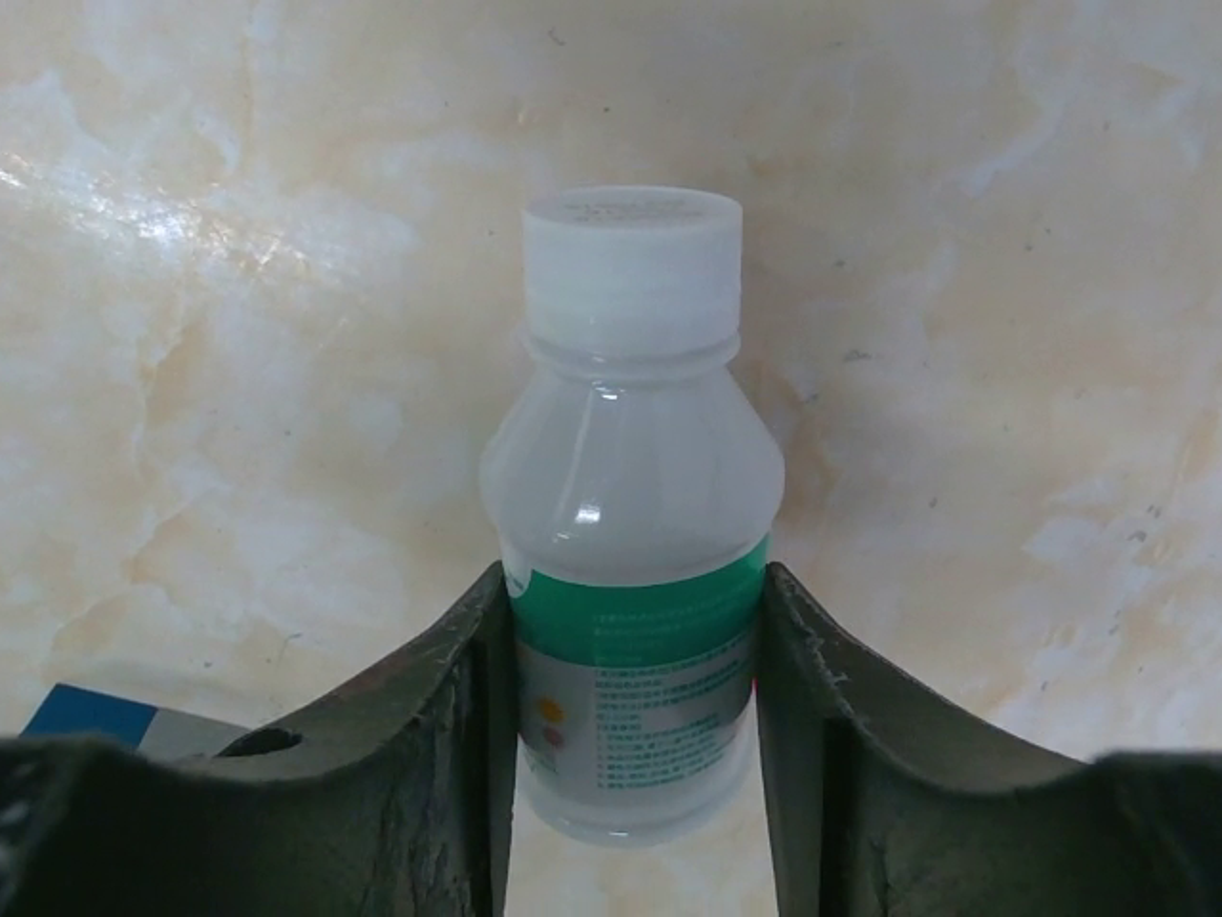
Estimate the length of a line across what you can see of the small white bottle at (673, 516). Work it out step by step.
Real size ≈ 4.1 cm
Edge pixels: (491, 516), (774, 516)
Size in pixels = 774 - 491 = 283 px
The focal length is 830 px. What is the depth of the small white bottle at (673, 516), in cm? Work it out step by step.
Distance from the camera = focal length × real size / size in pixels = 830 × 4.1 / 283 = 12.0 cm
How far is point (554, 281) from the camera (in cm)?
10.5
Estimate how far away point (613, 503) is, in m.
0.110
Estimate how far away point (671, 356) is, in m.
0.107
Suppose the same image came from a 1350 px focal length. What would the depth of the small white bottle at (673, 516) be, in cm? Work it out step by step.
Distance from the camera = focal length × real size / size in pixels = 1350 × 4.1 / 283 = 19.6 cm
